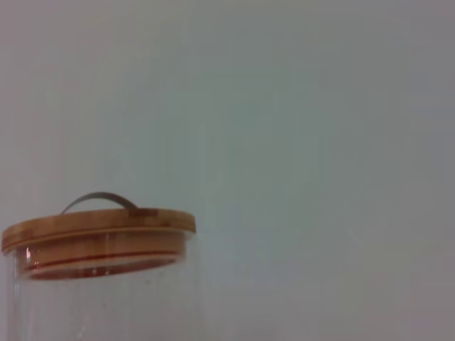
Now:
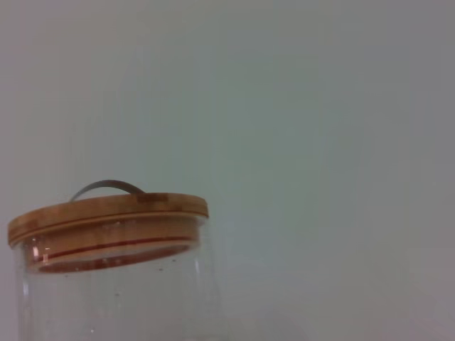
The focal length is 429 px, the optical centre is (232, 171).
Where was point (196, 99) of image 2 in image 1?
[189, 118]
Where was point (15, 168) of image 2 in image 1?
[11, 176]
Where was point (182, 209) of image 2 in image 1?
[170, 225]
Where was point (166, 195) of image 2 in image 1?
[157, 211]
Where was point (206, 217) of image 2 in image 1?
[193, 232]
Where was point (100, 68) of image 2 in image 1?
[99, 83]
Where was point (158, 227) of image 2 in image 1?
[147, 241]
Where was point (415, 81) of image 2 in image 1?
[397, 111]
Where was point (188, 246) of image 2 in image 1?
[174, 260]
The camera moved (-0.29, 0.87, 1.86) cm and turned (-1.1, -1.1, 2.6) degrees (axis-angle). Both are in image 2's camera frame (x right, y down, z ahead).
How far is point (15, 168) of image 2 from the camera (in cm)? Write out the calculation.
Match in image 1: (11, 176)
Lens distortion: small
With the camera's turn undone = (11, 176) rotated by (1.1, 1.1, -2.6) degrees = (22, 177)
Parallax in y = 177 - 168 = 9 px, too small to triangulate
Estimated depth ≈ 42.1 cm
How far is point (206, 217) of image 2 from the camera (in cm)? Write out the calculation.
Match in image 1: (193, 232)
Lens distortion: small
With the camera's turn undone = (193, 232) rotated by (1.1, 1.1, -2.6) degrees = (204, 225)
Parallax in y = 225 - 217 = 8 px, too small to triangulate
Estimated depth ≈ 35.0 cm
